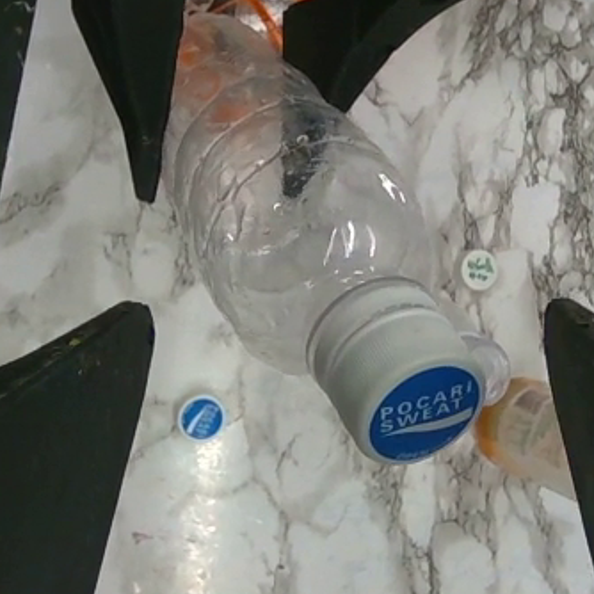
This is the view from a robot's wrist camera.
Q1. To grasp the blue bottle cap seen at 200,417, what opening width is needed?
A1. 2.7 centimetres

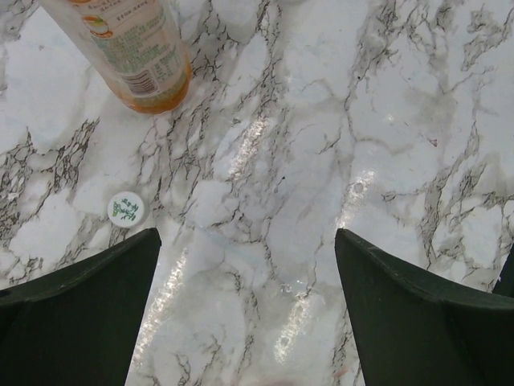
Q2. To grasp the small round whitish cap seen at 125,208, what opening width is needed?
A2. 2.9 centimetres

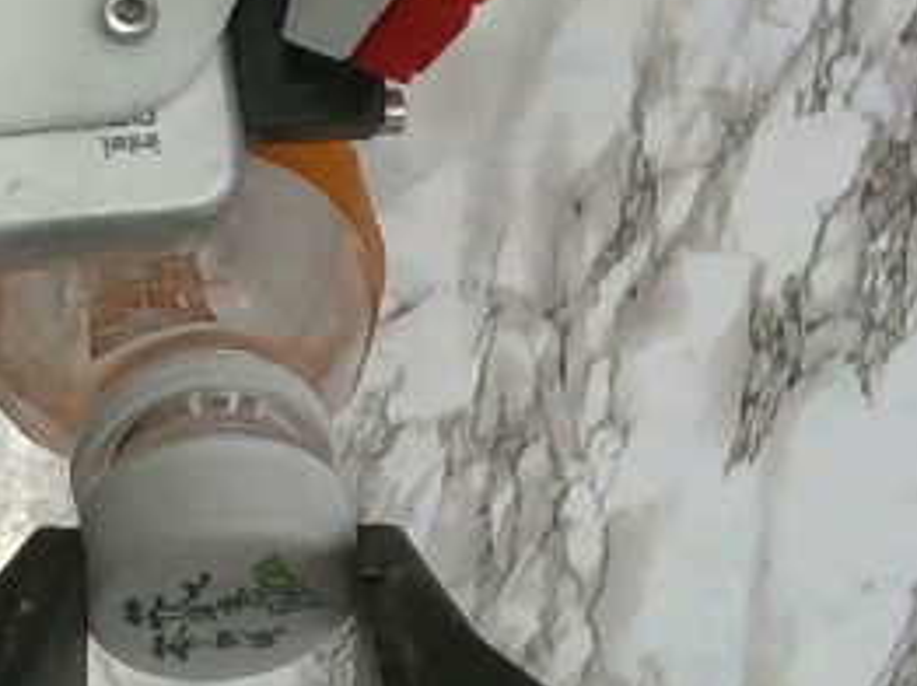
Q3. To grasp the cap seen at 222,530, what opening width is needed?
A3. 2.8 centimetres

